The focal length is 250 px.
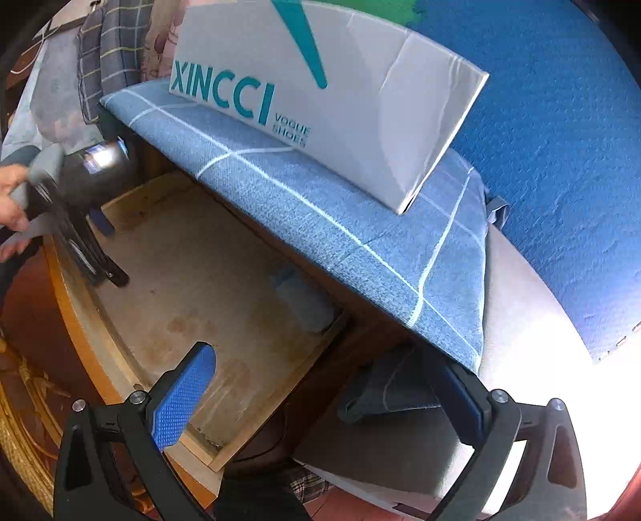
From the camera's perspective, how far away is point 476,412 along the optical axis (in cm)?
5.9

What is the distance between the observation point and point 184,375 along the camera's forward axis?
0.256ft

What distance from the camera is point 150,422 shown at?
2.02 inches

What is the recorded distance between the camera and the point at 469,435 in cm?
5.8
